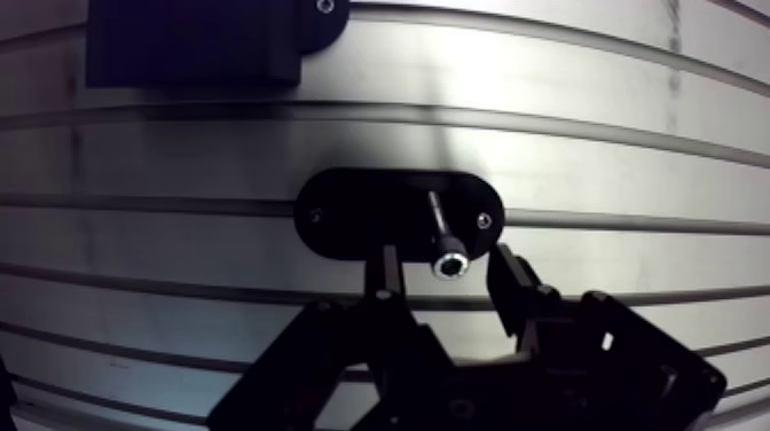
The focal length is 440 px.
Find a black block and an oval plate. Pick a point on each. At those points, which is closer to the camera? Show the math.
Black block: at (194, 47), depth ≈ 13.3 cm
Oval plate: at (350, 212), depth ≈ 21.0 cm
Compare the depths: 13.3 < 21.0
Closer: black block
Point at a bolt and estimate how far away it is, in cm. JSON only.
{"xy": [442, 238], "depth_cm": 17.8}
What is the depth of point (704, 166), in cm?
21.5
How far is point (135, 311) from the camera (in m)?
0.237
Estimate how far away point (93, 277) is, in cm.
23.5
